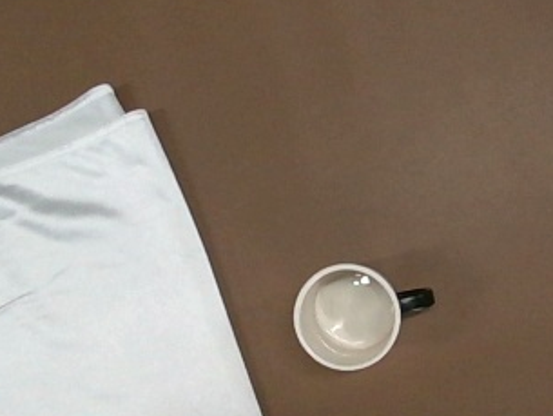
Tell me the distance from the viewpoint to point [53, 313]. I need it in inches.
approx. 30.2 inches
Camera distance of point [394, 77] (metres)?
approx. 0.707 metres
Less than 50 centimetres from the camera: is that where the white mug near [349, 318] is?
no
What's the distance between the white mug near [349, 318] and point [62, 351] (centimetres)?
approx. 30.4 centimetres
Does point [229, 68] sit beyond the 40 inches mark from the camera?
no
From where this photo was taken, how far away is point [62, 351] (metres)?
approx. 0.764 metres
